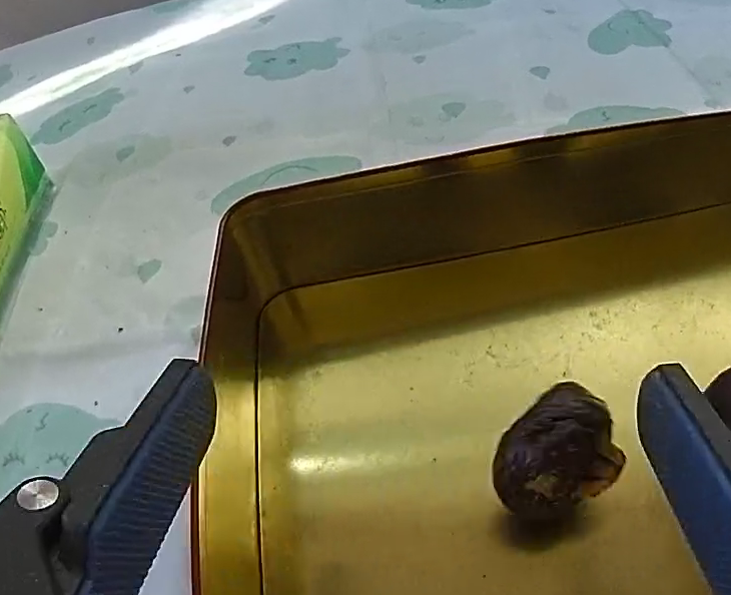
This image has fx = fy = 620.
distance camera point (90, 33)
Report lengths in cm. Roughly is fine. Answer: about 44 cm
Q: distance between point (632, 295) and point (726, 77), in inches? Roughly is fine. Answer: about 7 in
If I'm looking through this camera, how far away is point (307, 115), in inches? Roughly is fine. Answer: about 12 in
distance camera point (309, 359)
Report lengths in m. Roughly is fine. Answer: about 0.21 m
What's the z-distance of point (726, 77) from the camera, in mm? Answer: about 280 mm
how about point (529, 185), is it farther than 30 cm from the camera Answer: no
